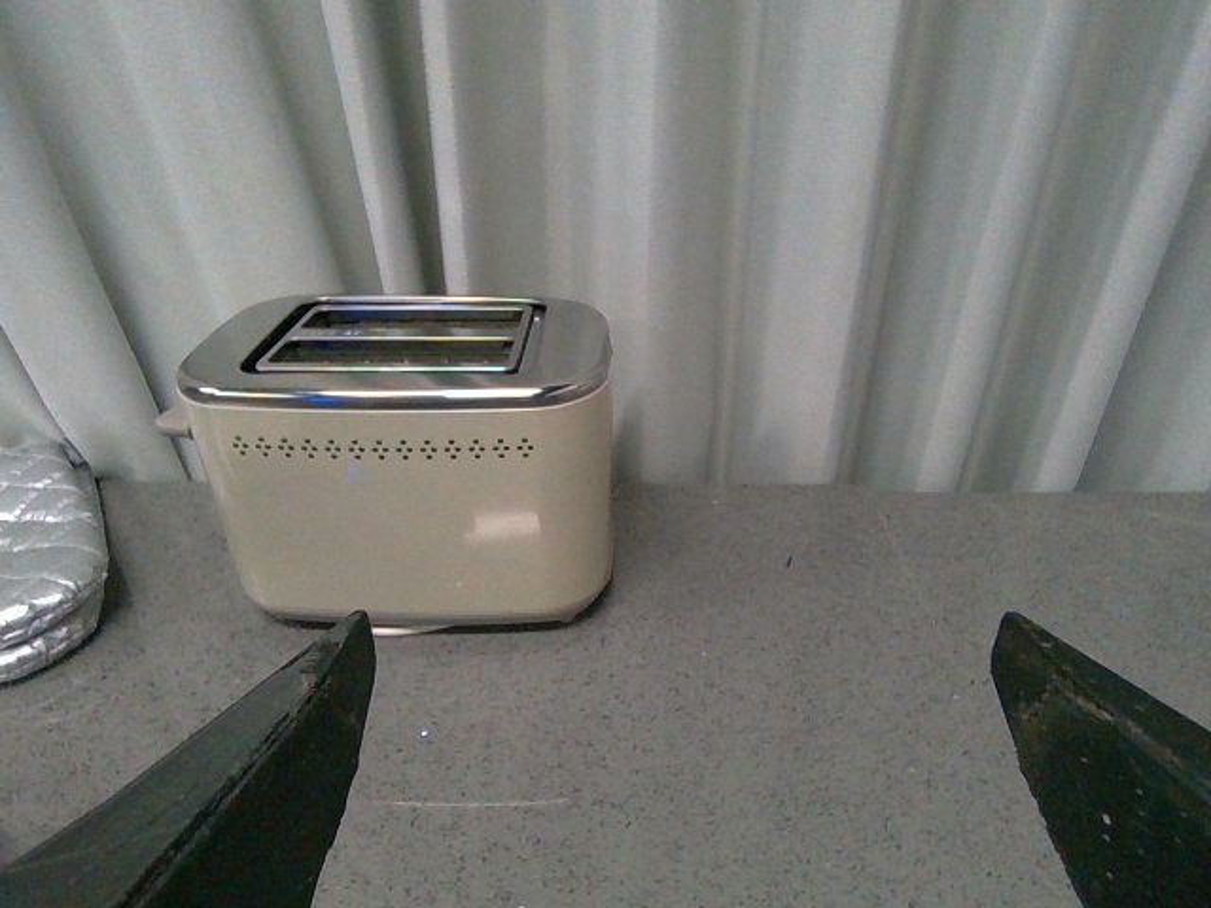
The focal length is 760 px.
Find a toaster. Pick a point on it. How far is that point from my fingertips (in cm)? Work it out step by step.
Where the fingertips would meet: pixel (666, 632), depth ≈ 10.0 cm
Toaster: pixel (405, 449), depth ≈ 41.5 cm
Ahead = object depth - fingertip depth = 41.5 - 10.0 = 31.5 cm
Right of the fingertips ≈ -11.9 cm
Down from the fingertips ≈ -3.0 cm
Distance = sqrt(ahead^2 + right^2 + down^2) = sqrt(31.5^2 + (-11.9)^2 + (-3.0)^2) = 33.8 cm
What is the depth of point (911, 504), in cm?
63.3
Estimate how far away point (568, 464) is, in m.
0.431
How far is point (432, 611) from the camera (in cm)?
48.1
